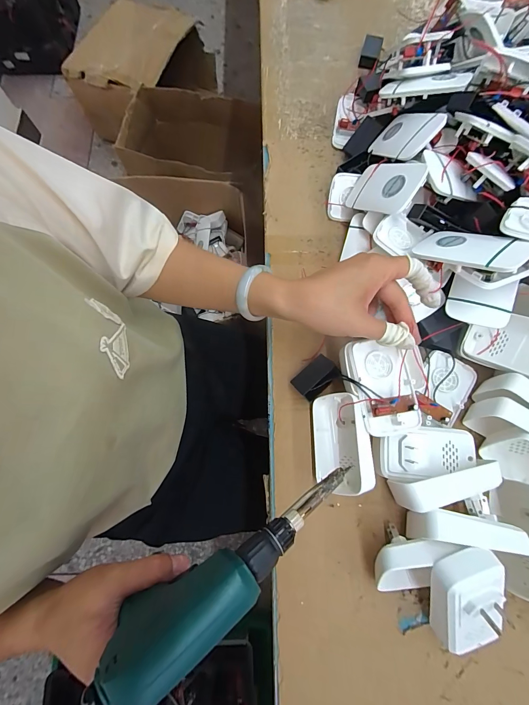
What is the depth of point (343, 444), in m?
0.29
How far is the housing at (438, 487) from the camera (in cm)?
30.6
